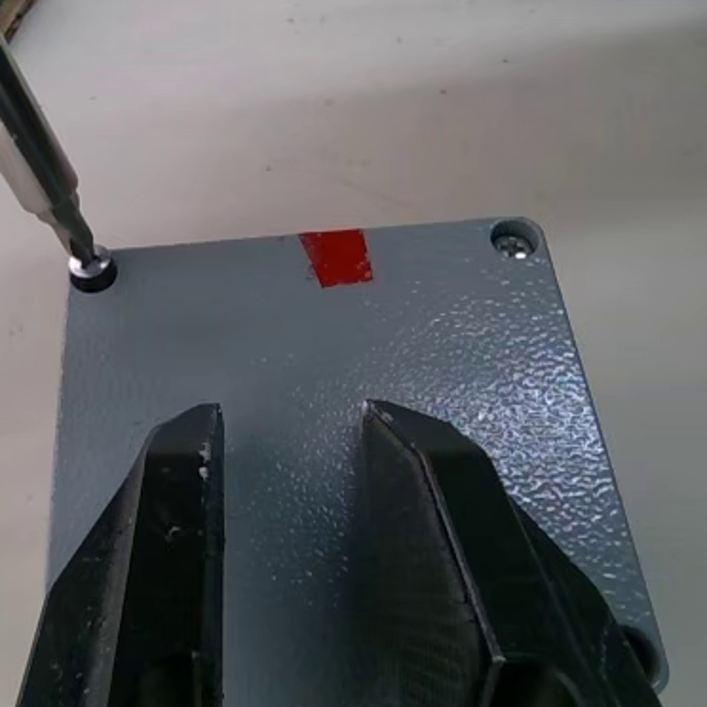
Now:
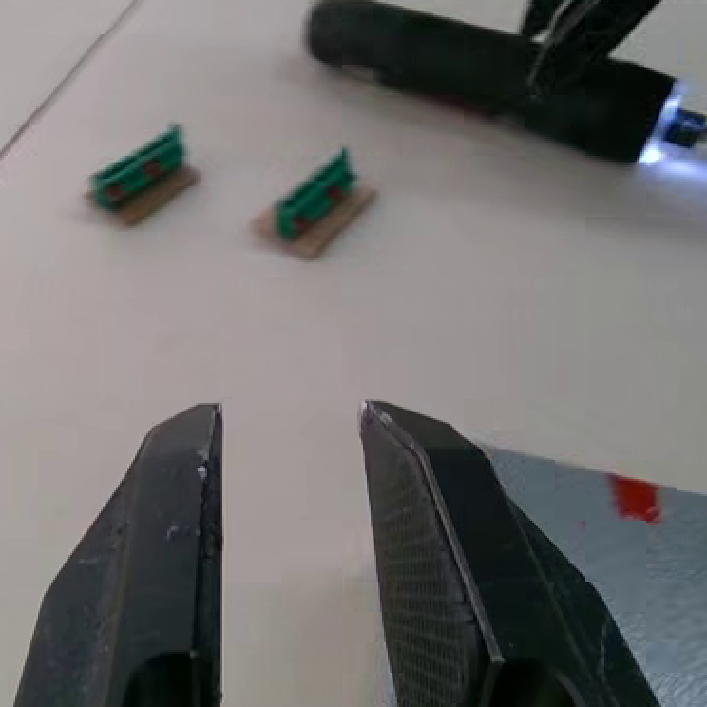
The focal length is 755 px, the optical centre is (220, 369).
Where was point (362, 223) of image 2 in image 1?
[42, 9]
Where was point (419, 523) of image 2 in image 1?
on the gripper
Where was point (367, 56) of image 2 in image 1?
out of view
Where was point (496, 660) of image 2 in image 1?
on the gripper
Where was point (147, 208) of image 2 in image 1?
out of view
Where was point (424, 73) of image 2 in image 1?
out of view
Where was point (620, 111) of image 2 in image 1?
out of view
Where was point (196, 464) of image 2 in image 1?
on the gripper
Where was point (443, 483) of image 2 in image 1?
on the gripper
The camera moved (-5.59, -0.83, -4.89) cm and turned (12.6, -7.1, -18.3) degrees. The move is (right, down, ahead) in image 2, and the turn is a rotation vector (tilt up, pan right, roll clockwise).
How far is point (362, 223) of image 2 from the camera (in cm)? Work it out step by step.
In image 1: (42, 9)
Lens distortion: small
With the camera's turn undone = (42, 9) rotated by (-12.6, 7.1, 18.3) degrees = (233, 178)
Shift in x = 233 - 362 = -129 px
Pixels from centre = 233 - 220 = 13 px
Depth = (focal length × move right - pixels from centre × move ahead) / shift = (755 × (-5.59) - 13 × (-4.89)) / (-129) = (-4220.45 - (-63.57)) / (-129) = -4156.88 / (-129) = 32.2 cm
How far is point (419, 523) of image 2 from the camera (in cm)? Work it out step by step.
In image 1: it moves with the camera, so can't triangulate
Depth by eye ≈ 7.3 cm
